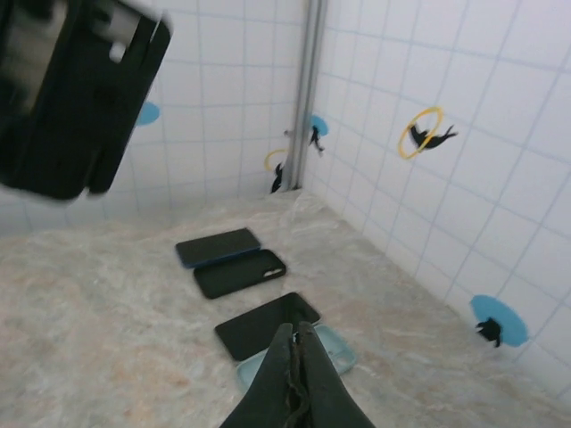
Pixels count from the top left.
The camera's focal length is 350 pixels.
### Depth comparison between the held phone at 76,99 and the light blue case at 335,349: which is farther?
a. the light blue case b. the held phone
a.

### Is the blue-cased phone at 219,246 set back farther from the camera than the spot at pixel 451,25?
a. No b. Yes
b.

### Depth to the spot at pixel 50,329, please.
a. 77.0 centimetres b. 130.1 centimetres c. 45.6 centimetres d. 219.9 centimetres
c.

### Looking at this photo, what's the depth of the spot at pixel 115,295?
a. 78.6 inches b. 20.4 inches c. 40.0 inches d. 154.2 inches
b.

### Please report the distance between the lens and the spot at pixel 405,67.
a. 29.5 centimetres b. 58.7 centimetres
b.

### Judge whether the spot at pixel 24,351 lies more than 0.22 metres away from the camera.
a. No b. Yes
b.

